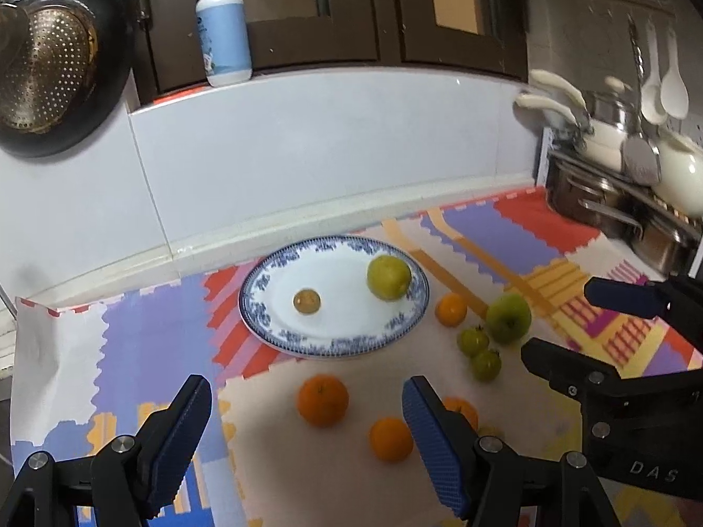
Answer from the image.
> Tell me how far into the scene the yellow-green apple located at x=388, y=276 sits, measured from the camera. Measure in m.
The depth is 0.335 m.
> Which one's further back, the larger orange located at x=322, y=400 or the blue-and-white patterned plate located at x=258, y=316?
The more distant is the blue-and-white patterned plate.
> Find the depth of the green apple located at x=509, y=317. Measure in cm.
It's roughly 26.6 cm from the lens.
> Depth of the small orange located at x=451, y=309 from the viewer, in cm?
I'd say 30.4 cm.
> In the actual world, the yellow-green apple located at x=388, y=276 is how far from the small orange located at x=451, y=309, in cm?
About 7.5 cm apart.
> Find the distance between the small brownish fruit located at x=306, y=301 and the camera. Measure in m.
I'd say 0.344 m.
